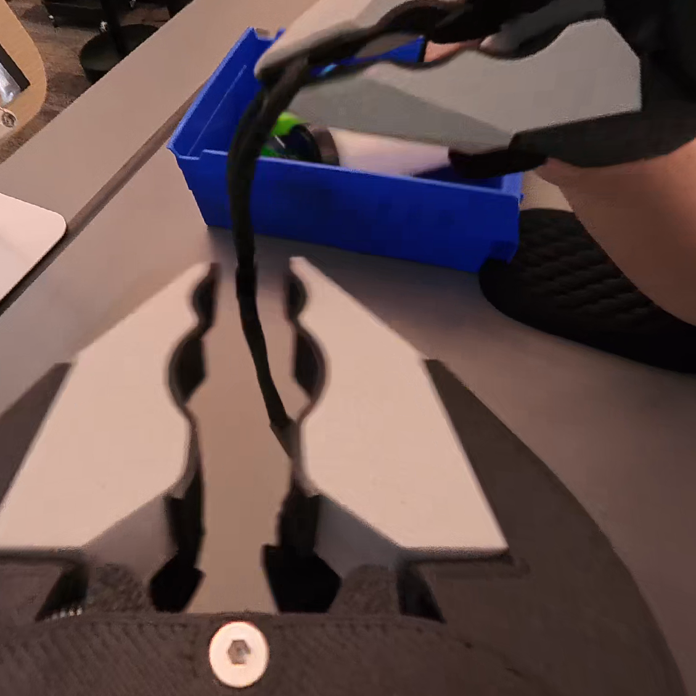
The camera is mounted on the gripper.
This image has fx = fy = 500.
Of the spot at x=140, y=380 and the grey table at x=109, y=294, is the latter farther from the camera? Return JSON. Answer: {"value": true}
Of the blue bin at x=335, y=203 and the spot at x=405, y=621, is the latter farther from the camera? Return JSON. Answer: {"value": false}
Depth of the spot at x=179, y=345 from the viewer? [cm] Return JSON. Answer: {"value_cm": 9.5}
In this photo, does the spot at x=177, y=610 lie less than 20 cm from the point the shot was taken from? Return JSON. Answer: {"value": false}
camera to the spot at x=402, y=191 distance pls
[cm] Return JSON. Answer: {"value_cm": 38.5}
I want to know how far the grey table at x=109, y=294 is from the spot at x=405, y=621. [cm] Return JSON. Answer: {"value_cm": 44.9}
